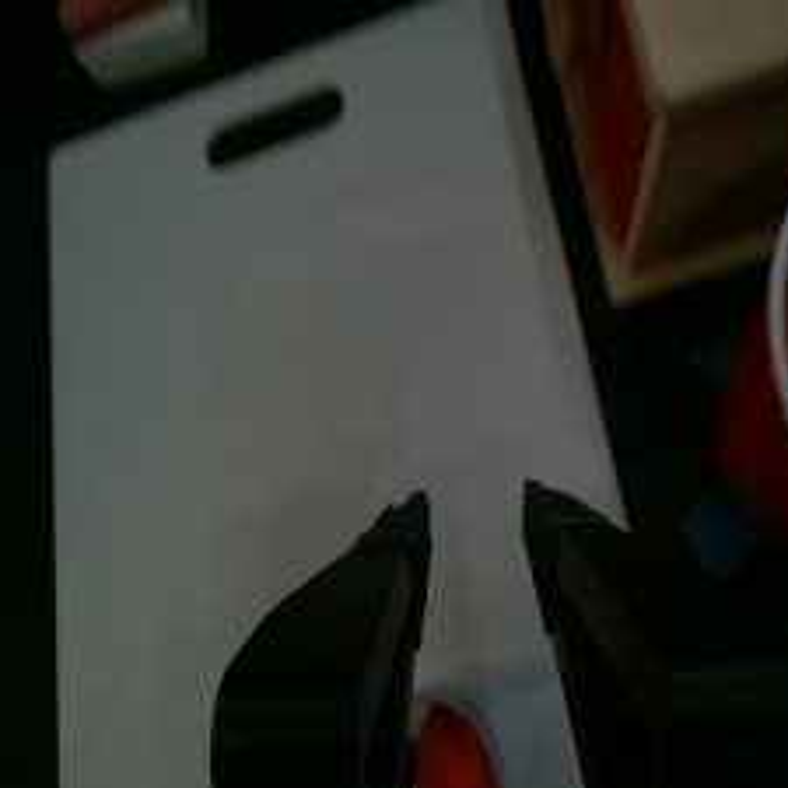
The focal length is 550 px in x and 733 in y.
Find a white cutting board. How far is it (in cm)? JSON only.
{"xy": [253, 358], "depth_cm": 27.0}
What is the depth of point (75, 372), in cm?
28.6
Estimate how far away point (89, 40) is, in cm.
30.9
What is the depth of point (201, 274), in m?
0.28
